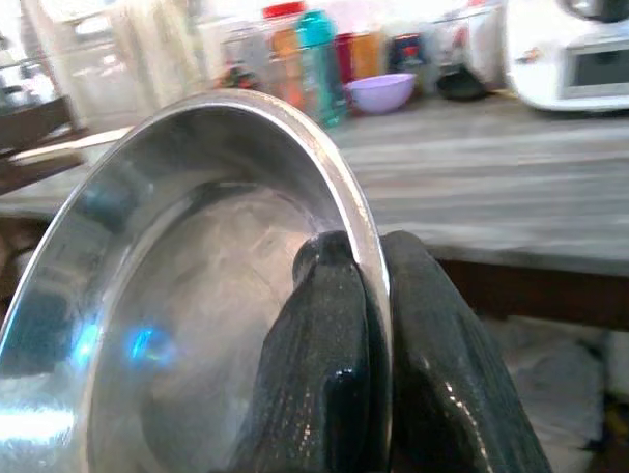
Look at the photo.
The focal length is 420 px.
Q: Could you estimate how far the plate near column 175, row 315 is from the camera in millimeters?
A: 167 mm
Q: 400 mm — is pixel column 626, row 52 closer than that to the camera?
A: No
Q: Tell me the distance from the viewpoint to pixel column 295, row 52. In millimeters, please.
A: 953 mm
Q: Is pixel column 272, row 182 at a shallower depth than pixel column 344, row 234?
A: No
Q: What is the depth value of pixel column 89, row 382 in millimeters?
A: 171 mm
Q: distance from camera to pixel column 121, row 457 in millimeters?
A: 155 mm
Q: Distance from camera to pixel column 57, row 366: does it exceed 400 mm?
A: No
